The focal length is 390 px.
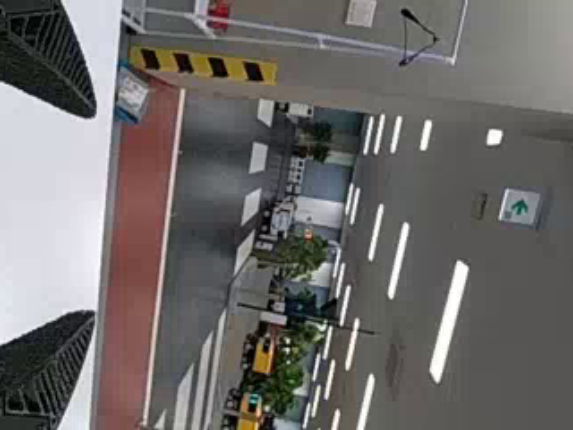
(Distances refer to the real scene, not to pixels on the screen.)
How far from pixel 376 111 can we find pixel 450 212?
8.202 ft

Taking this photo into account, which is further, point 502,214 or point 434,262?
point 434,262

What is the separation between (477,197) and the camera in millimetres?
3882

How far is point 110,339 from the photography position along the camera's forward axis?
269.9 centimetres

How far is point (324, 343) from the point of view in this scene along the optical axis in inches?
484.08

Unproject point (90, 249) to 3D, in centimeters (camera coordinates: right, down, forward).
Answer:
(-25.5, 4.6, 48.1)

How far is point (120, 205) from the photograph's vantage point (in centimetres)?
247.6

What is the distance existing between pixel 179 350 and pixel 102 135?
4.147m

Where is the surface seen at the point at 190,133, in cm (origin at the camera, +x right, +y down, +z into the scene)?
(-85.2, -72.2, 336.7)

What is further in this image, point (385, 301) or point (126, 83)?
point (385, 301)

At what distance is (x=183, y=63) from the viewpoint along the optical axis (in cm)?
199.0

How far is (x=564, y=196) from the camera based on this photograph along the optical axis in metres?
2.687

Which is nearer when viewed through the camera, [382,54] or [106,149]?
[106,149]

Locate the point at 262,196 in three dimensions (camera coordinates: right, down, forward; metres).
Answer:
(-0.563, -0.422, 8.726)

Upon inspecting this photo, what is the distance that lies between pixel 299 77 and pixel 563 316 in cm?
213.1

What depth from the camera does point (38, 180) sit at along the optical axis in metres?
0.363

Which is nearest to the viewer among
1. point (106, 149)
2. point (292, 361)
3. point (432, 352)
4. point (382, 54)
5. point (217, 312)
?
point (106, 149)

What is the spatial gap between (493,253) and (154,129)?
9.698ft

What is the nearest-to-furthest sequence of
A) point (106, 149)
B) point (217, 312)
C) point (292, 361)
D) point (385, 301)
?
point (106, 149)
point (217, 312)
point (385, 301)
point (292, 361)

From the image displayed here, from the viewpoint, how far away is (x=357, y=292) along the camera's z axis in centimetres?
953.2

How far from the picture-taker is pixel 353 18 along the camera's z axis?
1.878 m

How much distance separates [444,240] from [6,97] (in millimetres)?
4823

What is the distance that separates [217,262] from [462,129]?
11.380 feet
